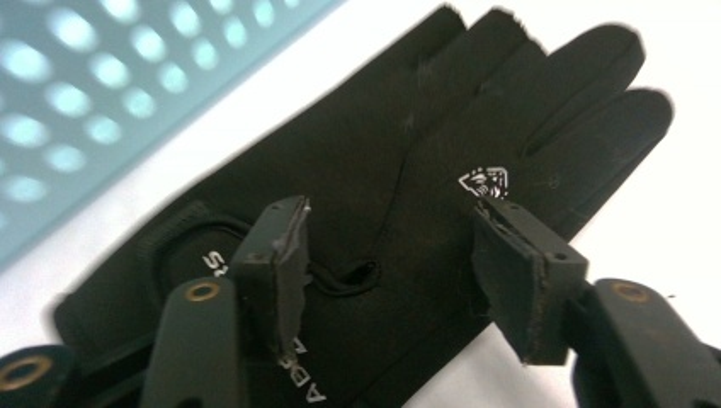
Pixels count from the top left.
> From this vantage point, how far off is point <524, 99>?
12.1 centimeters.
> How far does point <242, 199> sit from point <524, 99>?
9.5 centimeters.
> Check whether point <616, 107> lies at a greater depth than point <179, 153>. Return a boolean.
False
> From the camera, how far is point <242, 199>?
10.6 centimeters.
